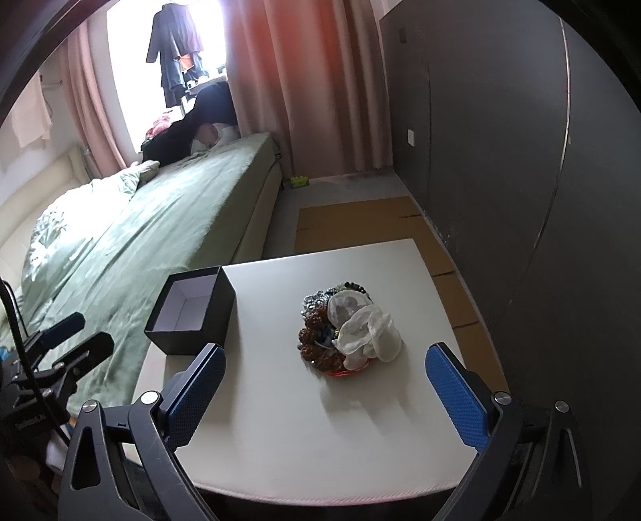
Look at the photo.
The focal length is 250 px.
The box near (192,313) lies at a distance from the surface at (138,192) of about 132.2 centimeters.
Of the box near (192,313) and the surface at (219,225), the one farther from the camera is the surface at (219,225).
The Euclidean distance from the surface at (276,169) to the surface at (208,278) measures 129.0 centimeters.
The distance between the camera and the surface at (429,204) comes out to 109.7 centimeters.
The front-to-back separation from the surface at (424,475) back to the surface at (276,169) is 127.5 centimeters.
